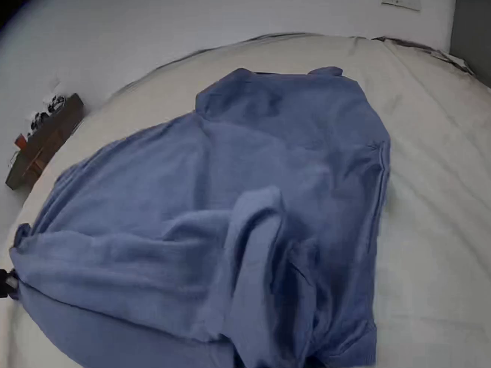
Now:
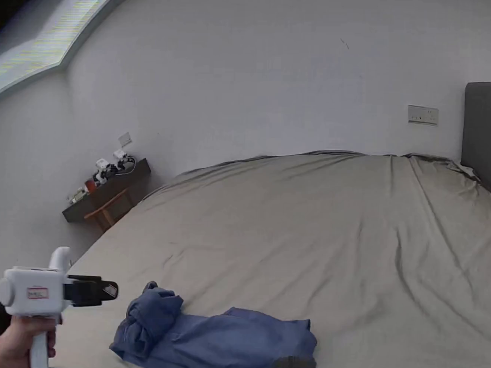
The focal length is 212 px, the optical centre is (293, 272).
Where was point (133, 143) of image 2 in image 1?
[62, 83]
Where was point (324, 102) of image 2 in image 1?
out of view
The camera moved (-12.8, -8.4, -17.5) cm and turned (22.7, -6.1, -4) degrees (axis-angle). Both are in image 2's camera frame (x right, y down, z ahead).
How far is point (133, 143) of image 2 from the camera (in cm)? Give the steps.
Match in image 1: (62, 83)
Lens distortion: too large to triangulate
Depth by eye ≈ 123.1 cm
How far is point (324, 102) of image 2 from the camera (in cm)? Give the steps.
Match in image 1: out of view, so can't triangulate
Depth by eye ≈ 90.0 cm
